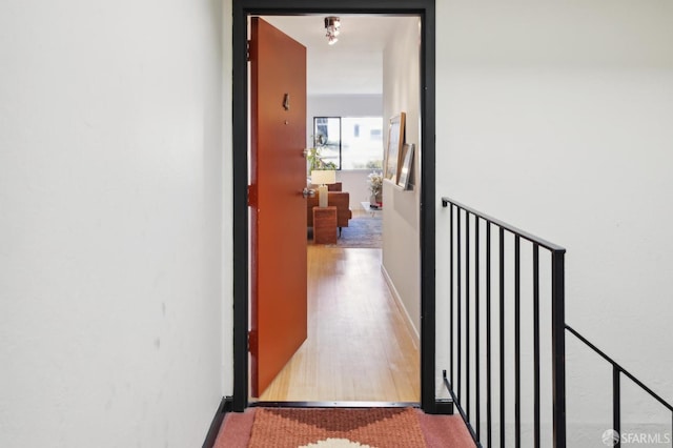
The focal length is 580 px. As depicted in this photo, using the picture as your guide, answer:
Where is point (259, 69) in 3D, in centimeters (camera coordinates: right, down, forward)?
(-36, -72, 273)

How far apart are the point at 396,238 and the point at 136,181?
11.9ft

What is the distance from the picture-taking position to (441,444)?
2338 millimetres

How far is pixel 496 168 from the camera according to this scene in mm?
2613

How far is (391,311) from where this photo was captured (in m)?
4.43

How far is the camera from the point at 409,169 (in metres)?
3.96

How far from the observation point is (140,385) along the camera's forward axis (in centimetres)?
141

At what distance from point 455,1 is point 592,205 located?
43.2 inches

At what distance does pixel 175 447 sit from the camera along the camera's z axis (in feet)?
5.74

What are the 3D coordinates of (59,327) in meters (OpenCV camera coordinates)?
(-0.48, 0.18, 1.00)

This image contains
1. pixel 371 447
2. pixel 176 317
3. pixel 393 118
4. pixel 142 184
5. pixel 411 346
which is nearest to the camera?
pixel 142 184

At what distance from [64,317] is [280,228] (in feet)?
6.84

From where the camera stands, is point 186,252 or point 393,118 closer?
point 186,252

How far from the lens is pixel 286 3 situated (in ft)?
8.36

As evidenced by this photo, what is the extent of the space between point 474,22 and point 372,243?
546 cm

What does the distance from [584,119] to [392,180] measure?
229 centimetres

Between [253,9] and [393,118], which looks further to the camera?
[393,118]

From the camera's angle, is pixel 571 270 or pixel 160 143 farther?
pixel 571 270

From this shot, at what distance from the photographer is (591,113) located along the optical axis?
2.61 meters

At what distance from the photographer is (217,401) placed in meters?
2.49

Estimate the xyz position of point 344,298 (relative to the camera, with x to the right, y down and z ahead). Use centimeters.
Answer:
(7, 62, 488)

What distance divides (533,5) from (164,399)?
2.19 meters

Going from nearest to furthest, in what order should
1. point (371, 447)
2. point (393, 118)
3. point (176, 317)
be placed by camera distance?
point (176, 317), point (371, 447), point (393, 118)
